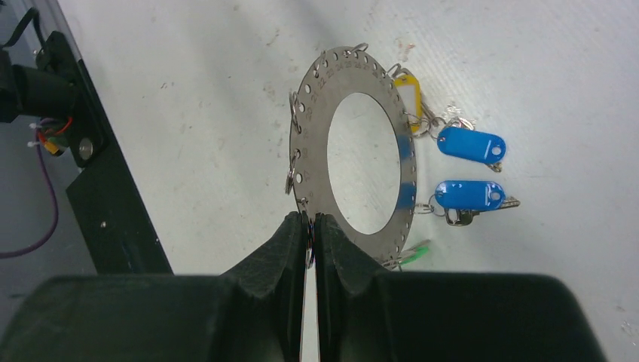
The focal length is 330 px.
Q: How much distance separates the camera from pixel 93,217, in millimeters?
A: I'd estimate 451 mm.
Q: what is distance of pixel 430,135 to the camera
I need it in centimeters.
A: Roughly 26.3 cm.
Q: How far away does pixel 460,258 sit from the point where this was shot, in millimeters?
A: Roughly 257 mm.
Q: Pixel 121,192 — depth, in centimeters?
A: About 42.5 cm from the camera.
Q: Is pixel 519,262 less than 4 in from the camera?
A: No
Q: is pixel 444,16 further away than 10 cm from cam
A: Yes
